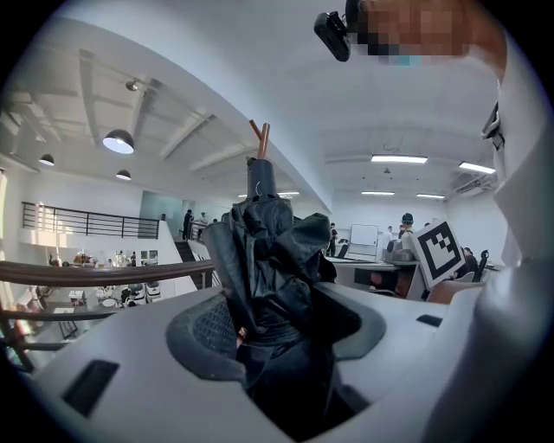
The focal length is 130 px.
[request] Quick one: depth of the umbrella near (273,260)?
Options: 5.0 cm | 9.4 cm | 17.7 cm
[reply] 9.4 cm
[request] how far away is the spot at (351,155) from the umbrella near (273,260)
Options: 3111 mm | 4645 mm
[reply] 4645 mm
